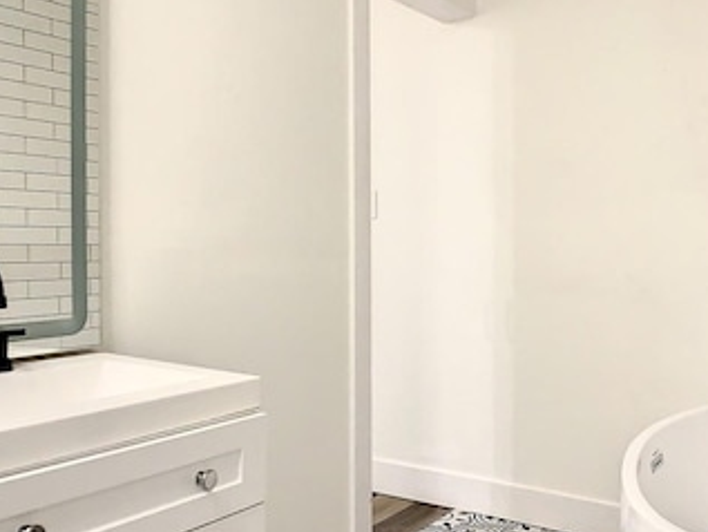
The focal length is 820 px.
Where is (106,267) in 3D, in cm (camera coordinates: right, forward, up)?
(-59, 202, 0)

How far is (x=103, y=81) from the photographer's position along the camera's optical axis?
2.02 metres

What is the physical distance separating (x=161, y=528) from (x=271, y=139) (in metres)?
1.28

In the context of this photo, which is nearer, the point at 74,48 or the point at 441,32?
the point at 74,48

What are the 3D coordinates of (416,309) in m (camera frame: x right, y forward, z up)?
(0.29, 3.71, -0.20)

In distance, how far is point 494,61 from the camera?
3.39 m

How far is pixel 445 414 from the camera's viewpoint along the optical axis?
362 centimetres

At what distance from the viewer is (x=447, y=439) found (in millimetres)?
3610

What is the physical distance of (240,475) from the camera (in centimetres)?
164

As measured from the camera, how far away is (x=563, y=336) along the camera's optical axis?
10.6 ft

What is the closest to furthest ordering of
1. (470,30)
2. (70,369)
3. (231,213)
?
(70,369)
(231,213)
(470,30)

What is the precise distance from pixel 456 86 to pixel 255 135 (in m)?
1.39

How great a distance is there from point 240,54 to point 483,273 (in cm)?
156

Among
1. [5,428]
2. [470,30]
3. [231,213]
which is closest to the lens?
[5,428]

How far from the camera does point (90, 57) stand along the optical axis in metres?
1.97

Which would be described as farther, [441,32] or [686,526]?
[441,32]

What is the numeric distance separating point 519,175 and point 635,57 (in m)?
0.65

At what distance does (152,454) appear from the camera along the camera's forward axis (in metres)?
1.45

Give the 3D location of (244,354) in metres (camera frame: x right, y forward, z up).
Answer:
(-0.31, 2.36, -0.25)

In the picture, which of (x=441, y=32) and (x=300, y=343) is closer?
(x=300, y=343)

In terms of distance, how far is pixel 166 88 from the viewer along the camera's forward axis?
2.15 metres

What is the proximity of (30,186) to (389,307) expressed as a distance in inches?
85.7

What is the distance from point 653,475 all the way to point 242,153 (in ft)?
4.80
